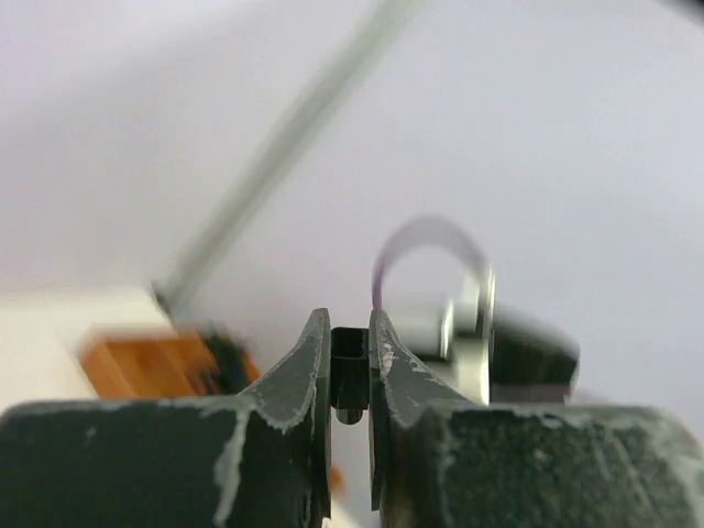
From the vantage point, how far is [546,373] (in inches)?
11.51

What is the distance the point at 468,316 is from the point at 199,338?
57.3 centimetres

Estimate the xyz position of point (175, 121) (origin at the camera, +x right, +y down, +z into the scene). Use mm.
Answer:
(-253, -195, 588)

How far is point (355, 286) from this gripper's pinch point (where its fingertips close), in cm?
61.2

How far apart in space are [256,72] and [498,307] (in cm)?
52.5

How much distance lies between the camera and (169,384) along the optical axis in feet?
1.968

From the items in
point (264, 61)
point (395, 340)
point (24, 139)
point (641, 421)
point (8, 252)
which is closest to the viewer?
point (641, 421)

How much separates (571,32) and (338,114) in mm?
402

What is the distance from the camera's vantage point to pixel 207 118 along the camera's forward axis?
0.630 m

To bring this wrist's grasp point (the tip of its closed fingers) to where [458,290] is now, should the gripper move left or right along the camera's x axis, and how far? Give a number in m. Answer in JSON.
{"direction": "right", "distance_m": 0.167}

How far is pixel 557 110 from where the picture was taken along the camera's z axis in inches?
26.76

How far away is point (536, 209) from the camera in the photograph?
0.683 metres

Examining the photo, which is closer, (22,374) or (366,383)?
(366,383)

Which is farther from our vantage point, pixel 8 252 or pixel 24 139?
pixel 8 252

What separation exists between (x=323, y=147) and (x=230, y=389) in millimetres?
443

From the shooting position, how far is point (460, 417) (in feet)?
0.111

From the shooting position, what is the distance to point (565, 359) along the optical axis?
0.968 feet

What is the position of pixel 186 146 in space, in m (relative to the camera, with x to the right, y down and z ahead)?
(-0.258, -0.174, 0.638)

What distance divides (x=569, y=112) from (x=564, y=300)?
0.977 feet

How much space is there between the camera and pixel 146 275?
2.578ft

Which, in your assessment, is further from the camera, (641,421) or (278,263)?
(278,263)

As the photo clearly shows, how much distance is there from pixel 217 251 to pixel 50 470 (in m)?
0.843

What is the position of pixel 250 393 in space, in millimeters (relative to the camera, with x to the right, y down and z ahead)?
(-20, 25, 81)

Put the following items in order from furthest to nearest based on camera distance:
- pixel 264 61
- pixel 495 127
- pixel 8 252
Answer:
pixel 495 127, pixel 264 61, pixel 8 252

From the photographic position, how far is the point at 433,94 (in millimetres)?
732

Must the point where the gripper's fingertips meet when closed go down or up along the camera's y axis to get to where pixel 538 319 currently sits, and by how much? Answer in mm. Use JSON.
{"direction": "down", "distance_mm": 70}

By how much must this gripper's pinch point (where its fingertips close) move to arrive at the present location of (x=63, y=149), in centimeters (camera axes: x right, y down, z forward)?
(-33.8, -15.1, 34.0)
